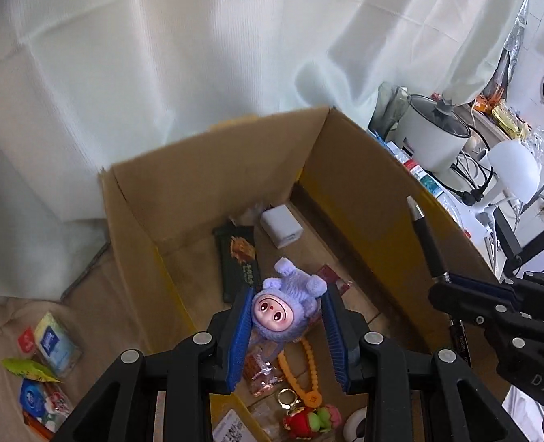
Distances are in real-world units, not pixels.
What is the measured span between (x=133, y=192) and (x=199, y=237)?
124 millimetres

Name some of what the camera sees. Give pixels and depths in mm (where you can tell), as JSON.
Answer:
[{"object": "plush doll", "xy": [283, 303]}, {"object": "charger", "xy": [281, 228], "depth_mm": 313}, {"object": "curtain", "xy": [162, 43]}]

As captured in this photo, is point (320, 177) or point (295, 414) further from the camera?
point (320, 177)

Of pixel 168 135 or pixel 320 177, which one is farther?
pixel 320 177

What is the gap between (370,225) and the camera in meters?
0.281

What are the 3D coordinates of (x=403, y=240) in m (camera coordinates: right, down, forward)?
(0.144, 0.022, 0.247)

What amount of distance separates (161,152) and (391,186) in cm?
22.1

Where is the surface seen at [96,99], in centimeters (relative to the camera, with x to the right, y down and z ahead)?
(-14.5, -9.8, 14.8)

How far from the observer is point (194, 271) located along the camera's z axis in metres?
0.291

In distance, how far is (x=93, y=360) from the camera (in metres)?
0.215

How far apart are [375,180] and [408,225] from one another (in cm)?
6.0

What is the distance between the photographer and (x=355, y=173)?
0.267m

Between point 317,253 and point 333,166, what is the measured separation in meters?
0.114

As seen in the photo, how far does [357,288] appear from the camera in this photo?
301mm

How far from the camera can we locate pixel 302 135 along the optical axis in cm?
27.0

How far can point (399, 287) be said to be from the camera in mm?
275

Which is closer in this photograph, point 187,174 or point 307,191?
point 187,174

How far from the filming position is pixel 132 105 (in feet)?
0.568
